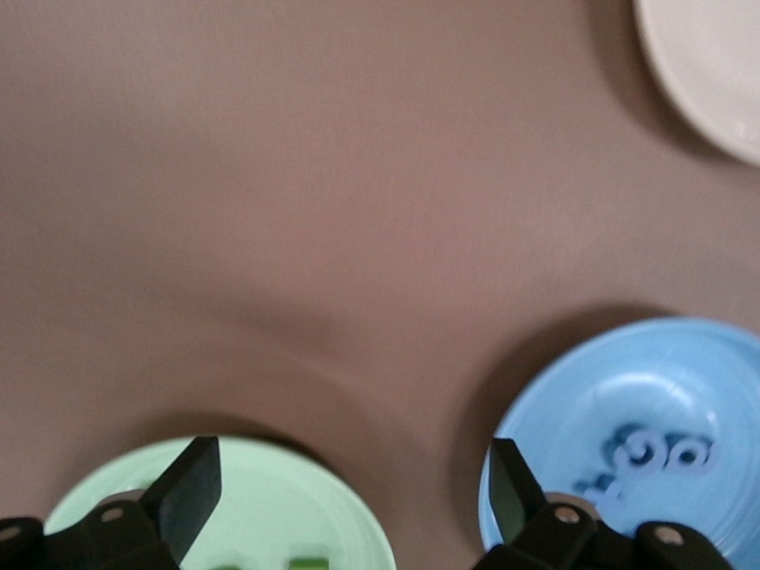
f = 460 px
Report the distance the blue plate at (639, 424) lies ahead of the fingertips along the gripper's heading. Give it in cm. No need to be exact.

Estimated 10 centimeters.

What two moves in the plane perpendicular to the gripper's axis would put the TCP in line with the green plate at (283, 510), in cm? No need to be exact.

You'd move 5 centimeters to the left and 8 centimeters down.

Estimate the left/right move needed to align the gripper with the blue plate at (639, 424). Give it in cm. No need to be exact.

Something like 16 centimeters to the right.

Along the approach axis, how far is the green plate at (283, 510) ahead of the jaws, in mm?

Around 97 millimeters forward.

